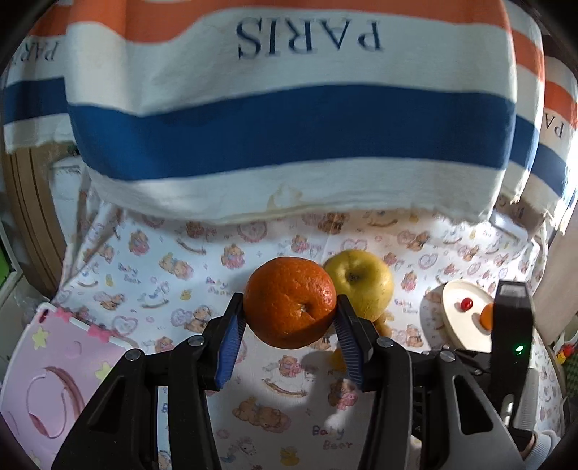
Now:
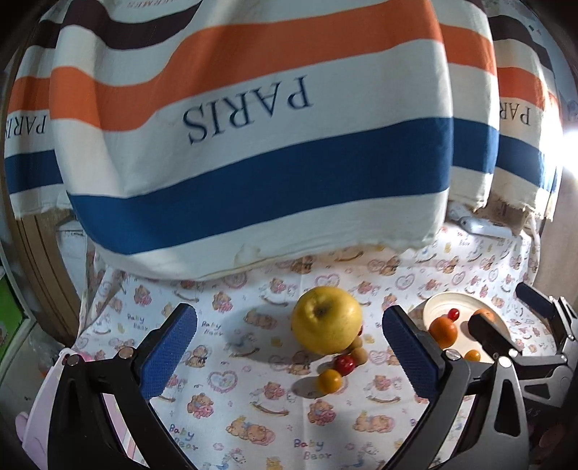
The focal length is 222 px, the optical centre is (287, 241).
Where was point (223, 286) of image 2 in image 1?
[236, 238]
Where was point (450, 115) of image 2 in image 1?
[515, 101]
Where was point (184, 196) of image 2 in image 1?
[217, 118]
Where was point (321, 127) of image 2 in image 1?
[391, 74]
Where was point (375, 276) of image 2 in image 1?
[402, 249]
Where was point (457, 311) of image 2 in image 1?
[471, 301]
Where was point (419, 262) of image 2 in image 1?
[445, 243]
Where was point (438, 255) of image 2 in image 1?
[463, 239]
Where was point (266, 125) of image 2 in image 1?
[331, 58]
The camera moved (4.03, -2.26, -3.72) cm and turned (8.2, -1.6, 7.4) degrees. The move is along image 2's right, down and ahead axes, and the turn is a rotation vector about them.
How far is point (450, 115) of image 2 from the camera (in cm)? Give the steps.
In image 1: (515, 101)
Lens distortion: too large to triangulate
Depth by eye ≈ 12.7 cm
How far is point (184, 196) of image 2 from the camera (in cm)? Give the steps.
In image 1: (217, 118)
Lens distortion: too large to triangulate
Depth by eye ≈ 19.9 cm
